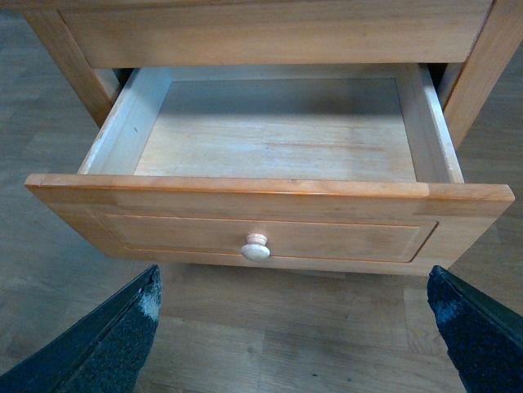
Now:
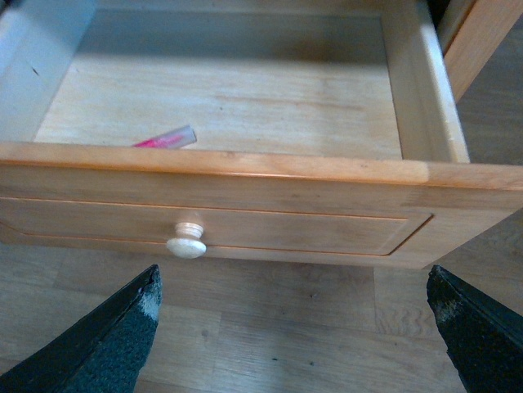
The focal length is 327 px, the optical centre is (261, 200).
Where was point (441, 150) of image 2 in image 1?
[444, 177]
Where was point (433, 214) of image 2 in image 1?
[438, 221]
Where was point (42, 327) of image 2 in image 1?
hidden
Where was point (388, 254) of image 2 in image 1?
[410, 260]
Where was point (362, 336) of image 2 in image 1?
[396, 355]
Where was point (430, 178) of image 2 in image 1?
[430, 193]
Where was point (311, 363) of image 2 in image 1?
[349, 380]
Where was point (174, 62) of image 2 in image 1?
[233, 119]
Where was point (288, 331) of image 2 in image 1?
[326, 349]
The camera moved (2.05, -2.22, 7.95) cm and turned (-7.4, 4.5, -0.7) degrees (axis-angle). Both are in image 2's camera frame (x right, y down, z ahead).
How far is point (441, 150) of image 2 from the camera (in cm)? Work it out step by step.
Same point in image 1: (444, 177)
Lens distortion: small
Without the rotation = (444, 177) rotated by (7.4, -4.5, 0.7) degrees = (415, 138)
Disparity in x = 415 - 441 = -26 px
Pixels from centre = 415 - 261 = 154 px
Depth = (focal length * move right - pixels from centre * move ahead) / disparity = (327 * 2.05 - 154 * 7.95) / (-26) = (670.35 - 1224.3) / (-26) = -553.95 / (-26) = 21.3 cm
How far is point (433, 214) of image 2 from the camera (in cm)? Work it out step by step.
Same point in image 1: (438, 221)
Lens distortion: small
Without the rotation = (438, 221) rotated by (7.4, -4.5, 0.7) degrees = (406, 181)
Disparity in y = 181 - 214 = -33 px
Pixels from centre = 181 - 200 = -19 px
Depth = (focal length * move down - pixels from centre * move ahead) / disparity = (327 * (-2.22) - (-19) * 7.95) / (-33) = (-725.94 - (-151.05)) / (-33) = -574.89 / (-33) = 17.4 cm
